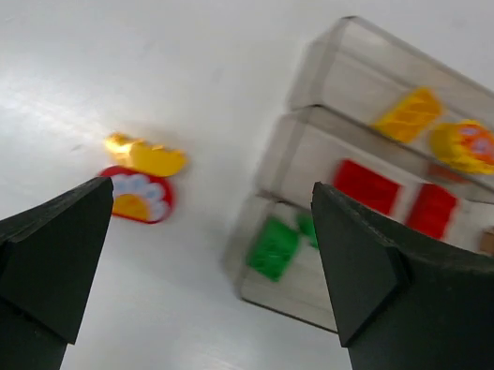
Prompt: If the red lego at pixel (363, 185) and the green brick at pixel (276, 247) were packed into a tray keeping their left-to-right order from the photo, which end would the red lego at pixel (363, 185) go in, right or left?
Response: right

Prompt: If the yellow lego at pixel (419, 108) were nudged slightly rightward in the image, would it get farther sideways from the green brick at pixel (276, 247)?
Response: yes

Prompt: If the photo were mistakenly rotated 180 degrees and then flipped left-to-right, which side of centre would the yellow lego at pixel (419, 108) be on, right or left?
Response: right

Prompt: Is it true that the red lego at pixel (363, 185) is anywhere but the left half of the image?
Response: yes

